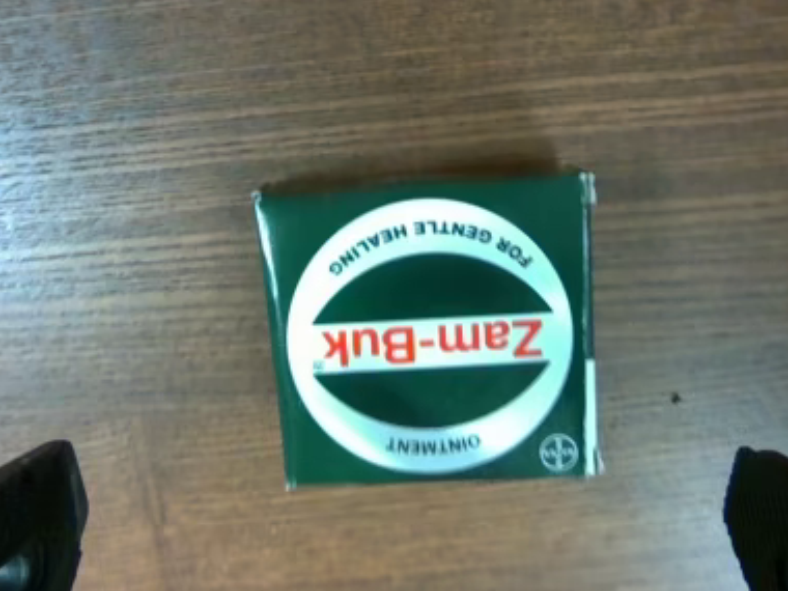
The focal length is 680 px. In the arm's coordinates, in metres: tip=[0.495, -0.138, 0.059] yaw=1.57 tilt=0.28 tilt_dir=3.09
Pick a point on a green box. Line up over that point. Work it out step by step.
Green box: pixel (426, 274)
Where the gripper would land: (421, 382)
Gap right in the image ≈ 0.001 m
Gap up in the image ≈ 0.021 m
Image right, in the arm's axes = (cos(yaw), sin(yaw)) = (cos(1.57), sin(1.57)) = (0.001, 1.000)
Image up, in the arm's axes = (-sin(yaw), cos(yaw)) = (-1.000, 0.001)
Move = gap right × image right + gap up × image up = 0.001 × (0.001, 1.000) + 0.021 × (-1.000, 0.001) = (-0.021, 0.001) m
Goal = tip + move = (0.495, -0.138) + (-0.021, 0.001) = (0.474, -0.137) m
Distance to move = √((-0.021)² + 0.001²) = 0.021 m
Lined up to begin with (within 0.02 m)? 0.021 ≥ 0.02, so no
